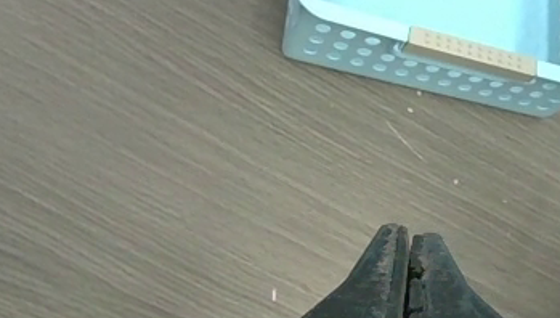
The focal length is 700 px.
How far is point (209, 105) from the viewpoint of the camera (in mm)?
427

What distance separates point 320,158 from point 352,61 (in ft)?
0.204

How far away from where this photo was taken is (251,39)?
1.458 feet

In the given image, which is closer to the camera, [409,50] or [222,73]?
[409,50]

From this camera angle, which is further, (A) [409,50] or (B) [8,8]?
(B) [8,8]

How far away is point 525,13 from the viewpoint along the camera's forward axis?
1.601 ft

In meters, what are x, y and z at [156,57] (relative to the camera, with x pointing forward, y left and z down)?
(0.430, 0.070, -0.060)

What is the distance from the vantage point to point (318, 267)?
408 millimetres

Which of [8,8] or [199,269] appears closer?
[199,269]

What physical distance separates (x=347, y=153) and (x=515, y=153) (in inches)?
4.70

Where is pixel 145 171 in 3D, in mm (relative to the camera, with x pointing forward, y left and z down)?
(408, 72, 7)

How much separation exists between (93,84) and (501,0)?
0.282 metres

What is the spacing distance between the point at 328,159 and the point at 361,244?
0.056m

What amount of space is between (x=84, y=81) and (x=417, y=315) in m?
0.353

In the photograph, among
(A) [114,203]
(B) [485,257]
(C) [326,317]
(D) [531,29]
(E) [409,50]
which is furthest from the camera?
(D) [531,29]

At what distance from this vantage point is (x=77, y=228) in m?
0.393

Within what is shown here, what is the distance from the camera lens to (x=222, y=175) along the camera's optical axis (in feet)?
1.360

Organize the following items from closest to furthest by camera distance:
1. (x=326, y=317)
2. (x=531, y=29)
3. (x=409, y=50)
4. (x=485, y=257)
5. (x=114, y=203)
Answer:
(x=326, y=317) < (x=409, y=50) < (x=114, y=203) < (x=485, y=257) < (x=531, y=29)

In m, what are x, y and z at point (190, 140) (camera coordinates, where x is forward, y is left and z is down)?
(0.418, 0.049, -0.011)

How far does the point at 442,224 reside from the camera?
0.428 meters

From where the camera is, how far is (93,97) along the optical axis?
41.7 cm

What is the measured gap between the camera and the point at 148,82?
425mm

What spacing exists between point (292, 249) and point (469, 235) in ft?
0.374
